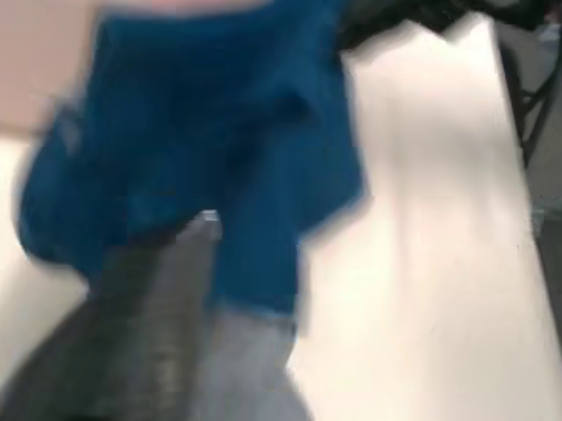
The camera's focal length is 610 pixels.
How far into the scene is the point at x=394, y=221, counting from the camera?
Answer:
about 0.359 m
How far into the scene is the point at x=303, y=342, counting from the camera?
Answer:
about 0.289 m
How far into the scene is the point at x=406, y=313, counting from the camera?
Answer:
about 0.314 m
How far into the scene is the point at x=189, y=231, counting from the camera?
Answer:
about 0.087 m
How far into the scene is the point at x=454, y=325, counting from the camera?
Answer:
about 0.315 m
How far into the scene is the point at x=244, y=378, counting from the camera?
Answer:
about 0.263 m
